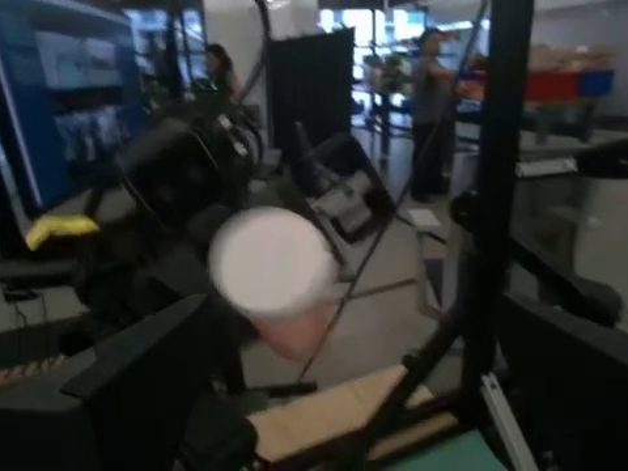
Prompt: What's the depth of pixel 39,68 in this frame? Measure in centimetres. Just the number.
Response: 80.3

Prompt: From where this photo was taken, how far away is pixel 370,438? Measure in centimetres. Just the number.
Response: 53.4

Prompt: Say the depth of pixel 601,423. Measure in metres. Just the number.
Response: 0.072

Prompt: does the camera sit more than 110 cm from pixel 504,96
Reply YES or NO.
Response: NO

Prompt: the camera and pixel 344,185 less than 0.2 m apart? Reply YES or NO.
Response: NO

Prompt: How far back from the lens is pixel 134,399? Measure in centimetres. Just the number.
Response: 7.1

